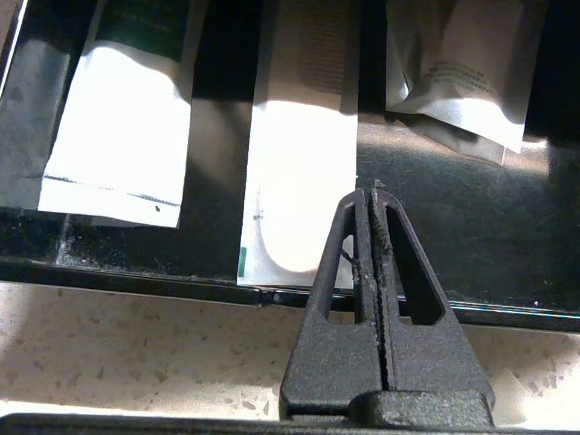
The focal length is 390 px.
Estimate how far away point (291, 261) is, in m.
0.132
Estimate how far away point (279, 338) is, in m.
0.142
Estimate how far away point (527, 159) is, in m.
0.153
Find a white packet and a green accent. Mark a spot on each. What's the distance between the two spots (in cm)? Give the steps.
White packet: at (462, 43), depth ≈ 14.4 cm
Green accent: at (142, 23), depth ≈ 13.6 cm
Offset in the image plane ≈ 11.4 cm
Depth offset = 14.4 - 13.6 = 0.8 cm
Straight-line distance = √(offset in the image plane² + depth offset²) = √(11.4² + 0.8²) = 11.4 cm
